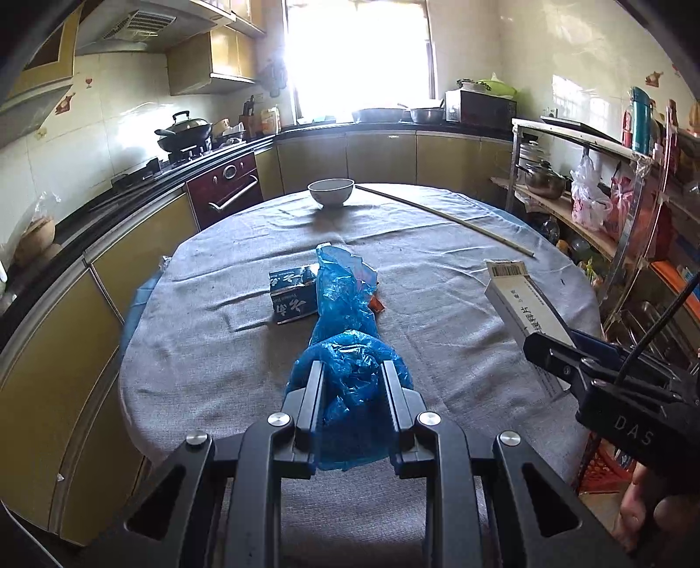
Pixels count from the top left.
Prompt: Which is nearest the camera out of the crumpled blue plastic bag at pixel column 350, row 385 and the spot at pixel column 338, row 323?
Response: crumpled blue plastic bag at pixel column 350, row 385

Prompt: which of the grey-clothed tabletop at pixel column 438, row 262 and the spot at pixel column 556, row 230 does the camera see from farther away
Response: spot at pixel column 556, row 230

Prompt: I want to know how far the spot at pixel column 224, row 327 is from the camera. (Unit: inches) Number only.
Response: 13.3

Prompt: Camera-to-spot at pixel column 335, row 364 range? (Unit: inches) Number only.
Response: 4.5

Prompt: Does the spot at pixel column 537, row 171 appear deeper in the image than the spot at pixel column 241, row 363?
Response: yes

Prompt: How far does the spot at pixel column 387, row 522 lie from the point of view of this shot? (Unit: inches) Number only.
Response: 5.9

